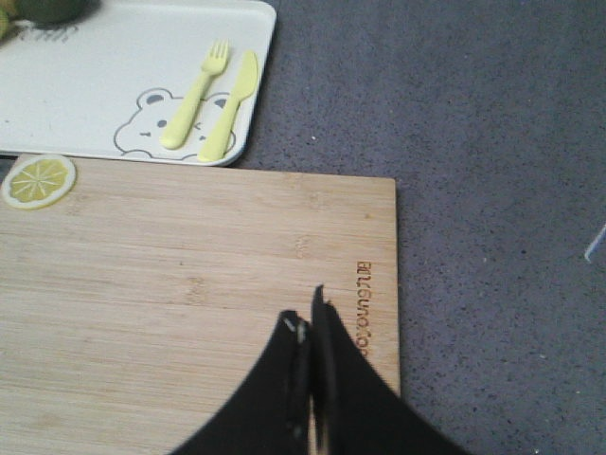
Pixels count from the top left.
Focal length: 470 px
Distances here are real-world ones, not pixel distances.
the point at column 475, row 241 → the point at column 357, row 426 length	33.4 cm
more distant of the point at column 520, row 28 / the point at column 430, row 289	the point at column 520, row 28
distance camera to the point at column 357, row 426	6.7 cm
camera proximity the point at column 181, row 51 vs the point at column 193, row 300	the point at column 193, row 300
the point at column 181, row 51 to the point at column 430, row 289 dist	38.0 cm
